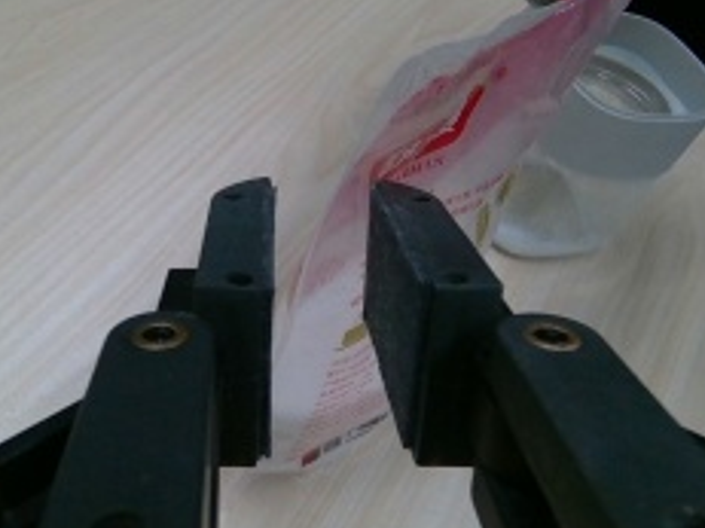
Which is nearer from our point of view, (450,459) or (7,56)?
(450,459)

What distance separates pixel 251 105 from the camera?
1.253ft

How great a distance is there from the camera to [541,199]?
337 millimetres

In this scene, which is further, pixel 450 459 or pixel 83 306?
pixel 83 306

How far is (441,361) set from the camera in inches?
3.34

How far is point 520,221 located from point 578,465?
305 mm

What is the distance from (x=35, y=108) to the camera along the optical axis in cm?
34.0

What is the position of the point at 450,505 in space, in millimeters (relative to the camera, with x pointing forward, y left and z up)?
(273, -38, -96)

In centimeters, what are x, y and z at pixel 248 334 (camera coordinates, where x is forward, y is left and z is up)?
(8.1, 1.3, -0.9)

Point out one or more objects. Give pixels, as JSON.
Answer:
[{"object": "clear plastic cup", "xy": [627, 123]}]

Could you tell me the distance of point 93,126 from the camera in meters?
0.342

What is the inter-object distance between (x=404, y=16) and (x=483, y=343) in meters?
0.433

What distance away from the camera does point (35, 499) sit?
0.065m

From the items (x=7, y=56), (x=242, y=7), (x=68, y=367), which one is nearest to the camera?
(x=68, y=367)

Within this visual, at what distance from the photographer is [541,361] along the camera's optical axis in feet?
0.239

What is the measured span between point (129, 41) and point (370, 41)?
160 mm

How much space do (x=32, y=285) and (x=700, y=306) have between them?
33.8 centimetres

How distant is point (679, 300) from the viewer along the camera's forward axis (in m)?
0.372
